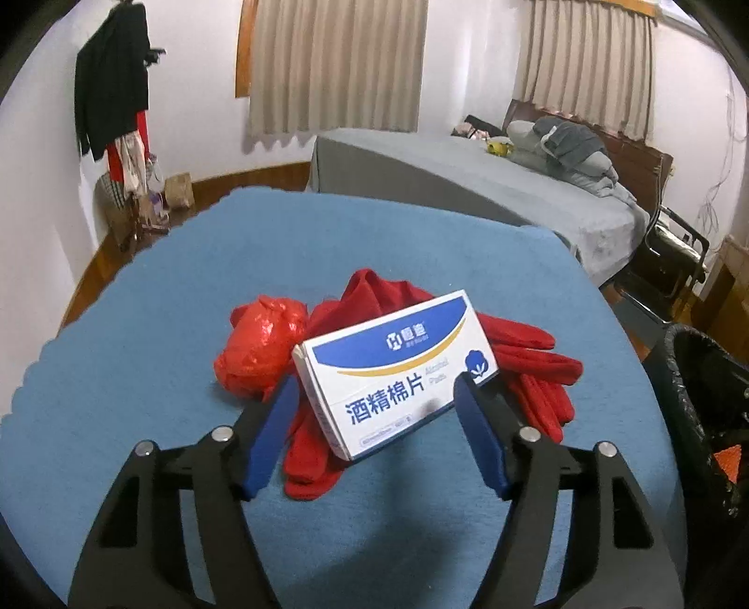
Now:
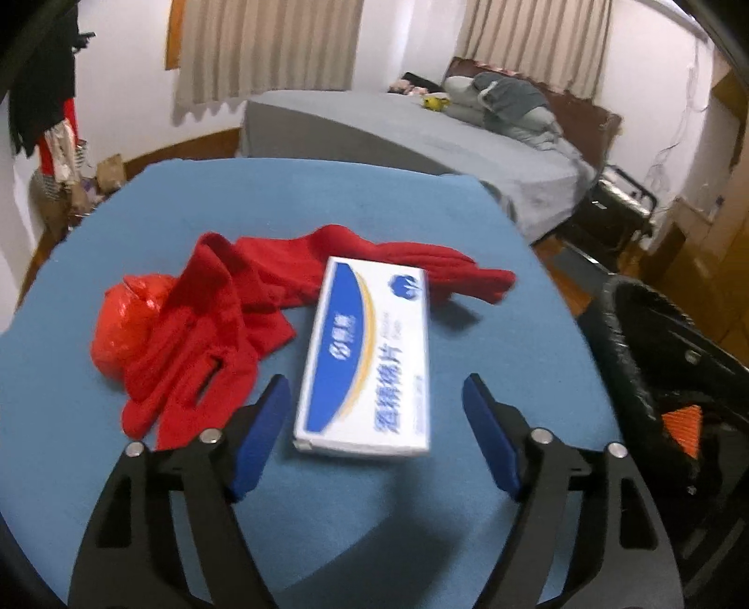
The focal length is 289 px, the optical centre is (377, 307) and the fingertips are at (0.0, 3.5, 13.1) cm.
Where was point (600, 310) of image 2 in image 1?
[664, 356]
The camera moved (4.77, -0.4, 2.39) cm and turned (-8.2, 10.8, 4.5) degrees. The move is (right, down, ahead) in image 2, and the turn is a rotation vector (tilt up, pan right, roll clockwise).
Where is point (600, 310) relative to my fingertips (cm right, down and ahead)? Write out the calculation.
In image 1: (664, 356)
Lens distortion: too large to triangulate
Depth by eye ≈ 21.7 cm
Right of the camera ≈ 21.6 cm
Down from the camera ≈ 0.3 cm
Offset = (right, down, depth) − fingertips = (21.6, 0.3, 21.7) − (0.0, 3.5, 13.1) = (21.6, -3.2, 8.6) cm
Between the fingers? no
